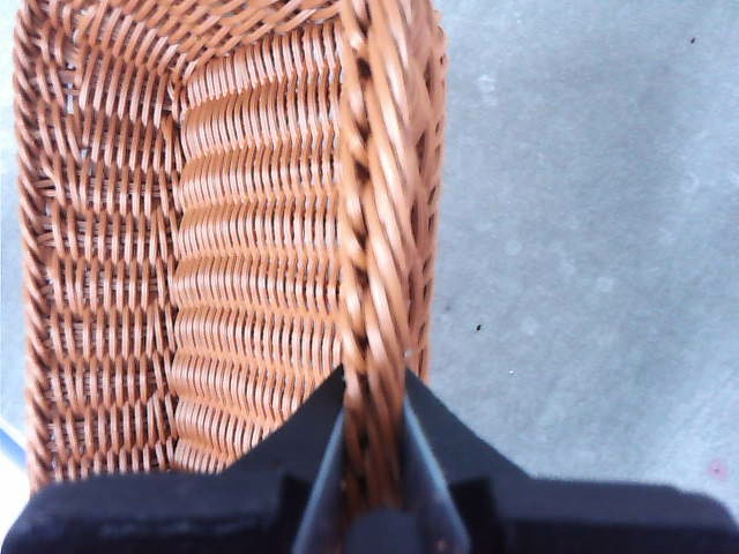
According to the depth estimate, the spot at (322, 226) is 18 cm from the camera.
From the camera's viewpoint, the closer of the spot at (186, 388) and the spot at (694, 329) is the spot at (186, 388).
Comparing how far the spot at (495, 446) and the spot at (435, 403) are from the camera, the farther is the spot at (495, 446).
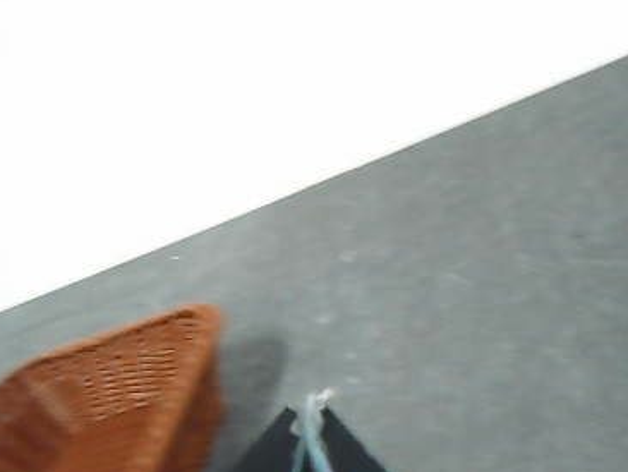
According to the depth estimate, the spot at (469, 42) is 72 cm from the camera.
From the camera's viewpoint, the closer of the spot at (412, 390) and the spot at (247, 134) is the spot at (412, 390).
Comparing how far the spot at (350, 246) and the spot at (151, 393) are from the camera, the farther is the spot at (350, 246).
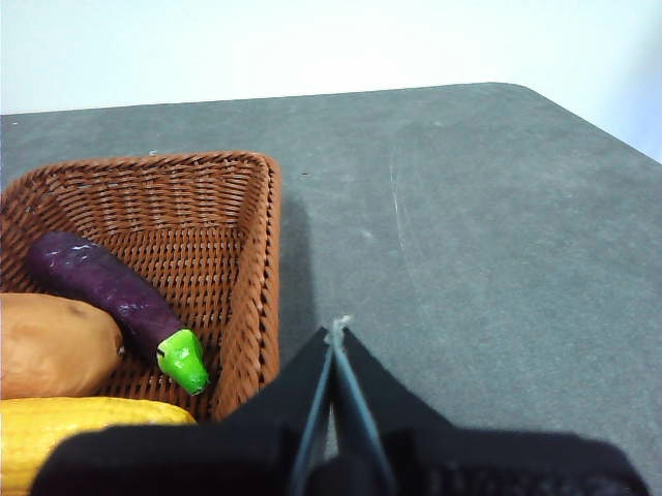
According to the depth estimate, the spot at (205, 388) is 24 cm from the camera.
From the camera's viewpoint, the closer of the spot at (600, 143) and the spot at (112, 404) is the spot at (112, 404).
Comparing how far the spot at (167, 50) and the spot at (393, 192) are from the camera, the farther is the spot at (167, 50).
